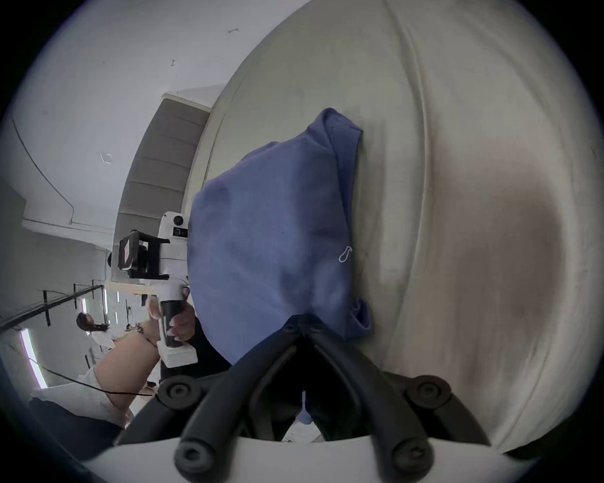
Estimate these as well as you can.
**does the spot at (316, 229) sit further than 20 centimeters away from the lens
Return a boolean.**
false

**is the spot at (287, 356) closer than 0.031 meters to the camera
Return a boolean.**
false

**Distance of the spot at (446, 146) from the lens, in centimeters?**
6.2 centimeters

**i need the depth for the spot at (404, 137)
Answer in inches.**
3.1 inches

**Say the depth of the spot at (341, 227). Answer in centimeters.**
10.5 centimeters

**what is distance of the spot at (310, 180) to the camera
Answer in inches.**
4.1 inches

